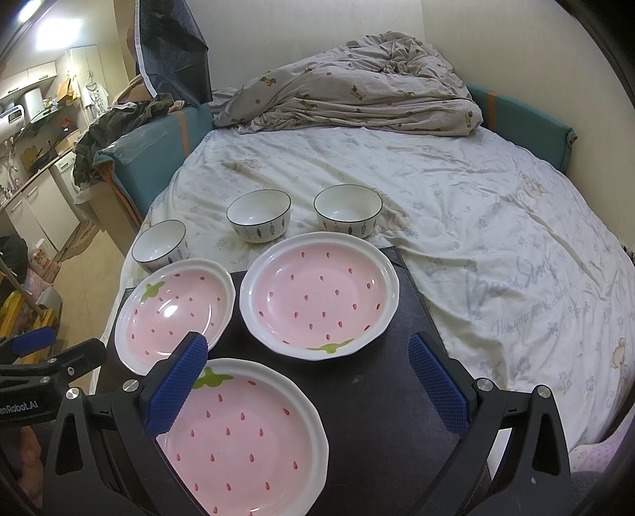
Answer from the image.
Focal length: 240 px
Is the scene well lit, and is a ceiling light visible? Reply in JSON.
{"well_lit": true, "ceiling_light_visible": true}

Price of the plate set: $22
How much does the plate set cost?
$22

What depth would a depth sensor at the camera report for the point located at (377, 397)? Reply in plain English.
21.9 cm or so.

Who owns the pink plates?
Can't tell from the photo.

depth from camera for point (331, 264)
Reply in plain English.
That's 35.0 cm.

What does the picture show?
Three pink strawberry-patterned plates and three small bowls sit on a dark surface beside an unmade bed, with black and blue gripper jaws in the foreground and a kitchen area in the background.

